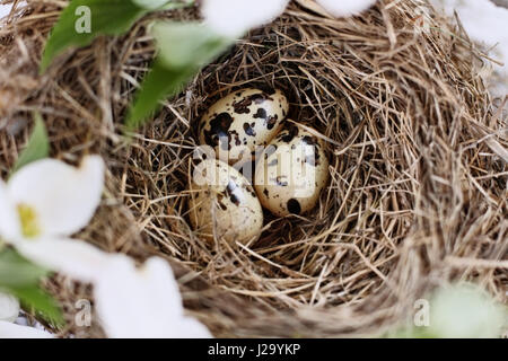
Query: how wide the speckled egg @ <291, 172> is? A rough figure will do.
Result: approx. 29 mm
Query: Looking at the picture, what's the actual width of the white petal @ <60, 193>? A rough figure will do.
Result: approx. 27 mm
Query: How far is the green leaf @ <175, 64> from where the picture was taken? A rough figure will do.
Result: approx. 298 mm
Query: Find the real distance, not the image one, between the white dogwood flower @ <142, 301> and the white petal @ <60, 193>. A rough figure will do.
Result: approx. 39 mm
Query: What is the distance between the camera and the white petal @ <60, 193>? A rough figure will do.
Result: approx. 281 mm
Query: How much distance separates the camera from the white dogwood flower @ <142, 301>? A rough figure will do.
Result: approx. 281 mm
